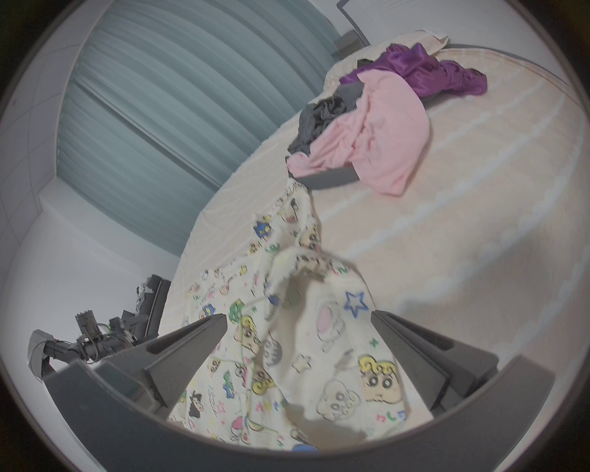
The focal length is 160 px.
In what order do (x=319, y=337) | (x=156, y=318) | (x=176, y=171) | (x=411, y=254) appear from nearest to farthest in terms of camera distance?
(x=411, y=254) < (x=319, y=337) < (x=176, y=171) < (x=156, y=318)

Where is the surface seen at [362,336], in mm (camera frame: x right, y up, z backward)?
(64, -95, -128)

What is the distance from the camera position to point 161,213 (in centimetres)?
163.1

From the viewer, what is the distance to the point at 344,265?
0.168 m

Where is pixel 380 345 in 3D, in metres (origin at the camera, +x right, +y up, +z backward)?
(0.076, -0.097, -0.113)

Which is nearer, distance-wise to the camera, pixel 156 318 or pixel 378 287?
pixel 378 287

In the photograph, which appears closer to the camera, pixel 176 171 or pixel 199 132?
pixel 199 132

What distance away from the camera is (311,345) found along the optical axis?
0.156 meters

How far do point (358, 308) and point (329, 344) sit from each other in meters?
0.048

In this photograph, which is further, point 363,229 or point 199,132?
point 199,132

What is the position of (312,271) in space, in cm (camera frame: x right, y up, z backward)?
(2.1, -4.2, -18.3)

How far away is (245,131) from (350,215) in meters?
1.404

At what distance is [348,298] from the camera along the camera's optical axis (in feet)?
0.515

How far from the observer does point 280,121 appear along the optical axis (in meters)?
1.166

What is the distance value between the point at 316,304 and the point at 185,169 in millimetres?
1761

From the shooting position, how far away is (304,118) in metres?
0.346

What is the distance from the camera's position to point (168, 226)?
179.6cm

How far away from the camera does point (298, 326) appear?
0.581ft

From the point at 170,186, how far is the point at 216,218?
1243 mm

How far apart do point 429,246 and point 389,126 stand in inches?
6.94

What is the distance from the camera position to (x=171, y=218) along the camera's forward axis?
5.635 feet

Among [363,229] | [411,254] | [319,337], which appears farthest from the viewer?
[363,229]

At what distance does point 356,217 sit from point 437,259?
0.359ft
